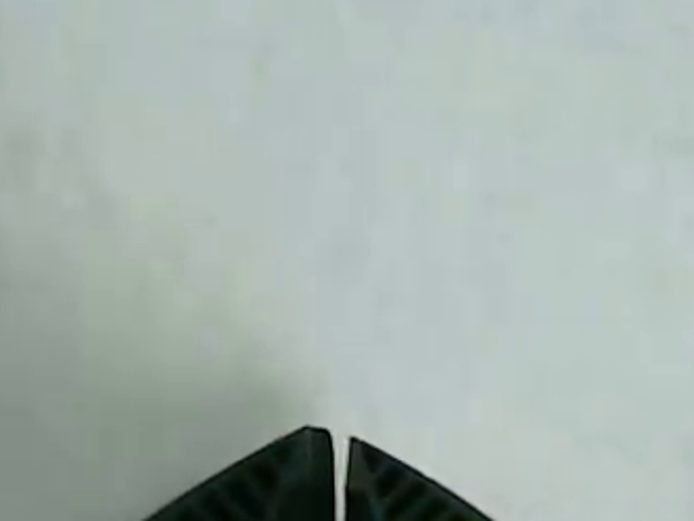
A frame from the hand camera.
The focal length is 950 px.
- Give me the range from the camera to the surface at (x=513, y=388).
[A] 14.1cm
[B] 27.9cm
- [A] 14.1cm
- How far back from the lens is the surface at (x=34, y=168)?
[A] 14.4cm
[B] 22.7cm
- [A] 14.4cm
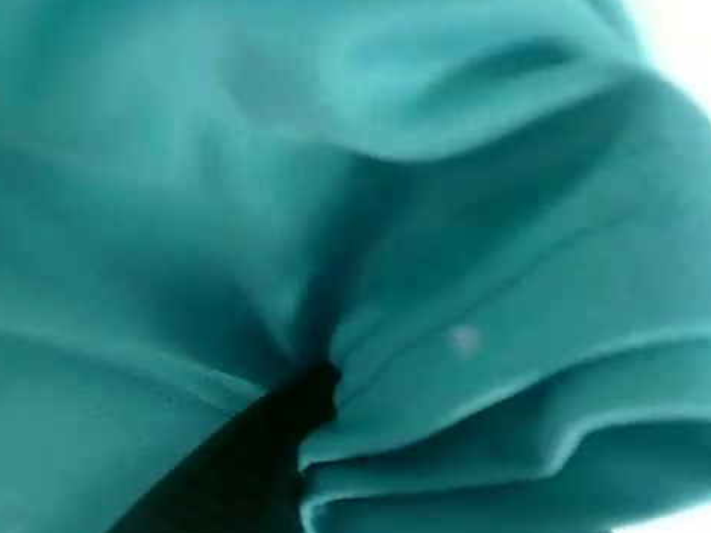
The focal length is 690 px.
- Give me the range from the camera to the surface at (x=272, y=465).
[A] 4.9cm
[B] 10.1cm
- [B] 10.1cm
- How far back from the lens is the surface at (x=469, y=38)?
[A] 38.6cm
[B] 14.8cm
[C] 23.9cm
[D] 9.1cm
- [D] 9.1cm
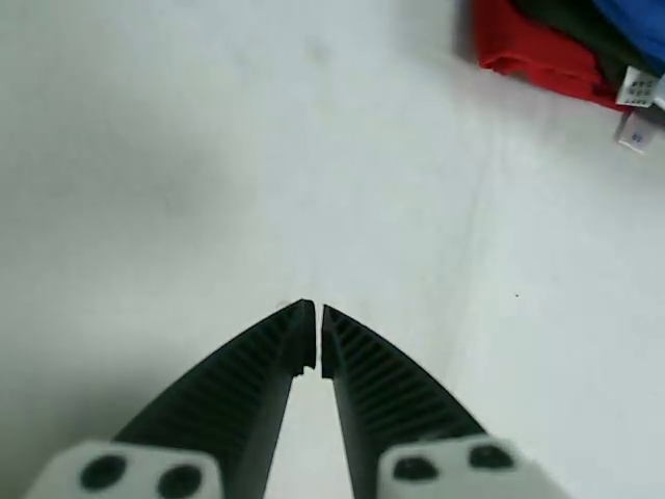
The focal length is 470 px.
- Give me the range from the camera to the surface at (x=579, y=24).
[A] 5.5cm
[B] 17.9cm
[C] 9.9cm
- [B] 17.9cm
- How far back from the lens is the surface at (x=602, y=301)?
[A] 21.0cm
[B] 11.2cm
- [A] 21.0cm
